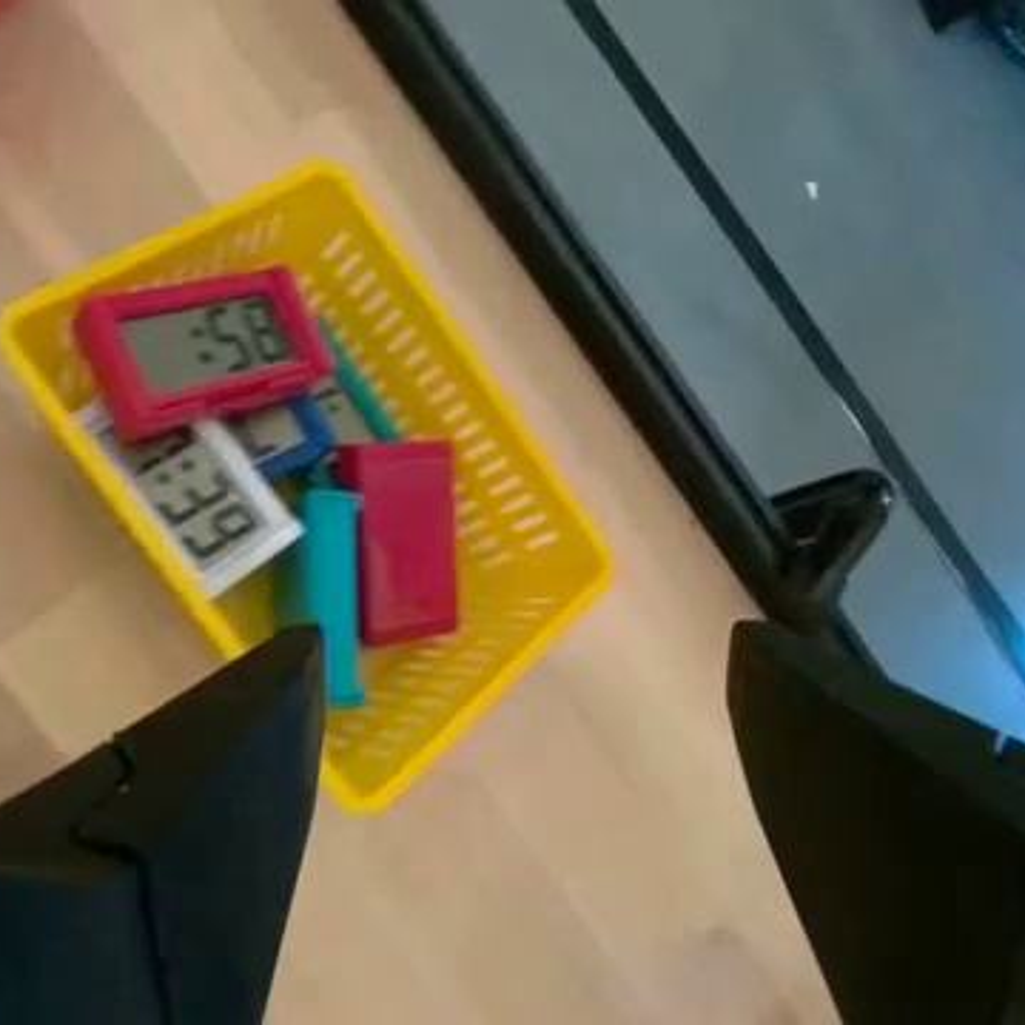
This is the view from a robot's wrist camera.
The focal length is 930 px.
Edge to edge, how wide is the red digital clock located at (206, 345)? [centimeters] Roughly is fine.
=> 4 centimeters.
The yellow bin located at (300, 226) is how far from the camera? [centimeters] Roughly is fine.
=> 28 centimeters.
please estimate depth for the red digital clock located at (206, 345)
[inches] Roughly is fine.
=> 10 inches.
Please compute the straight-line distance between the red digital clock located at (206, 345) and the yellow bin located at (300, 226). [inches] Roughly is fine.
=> 2 inches.
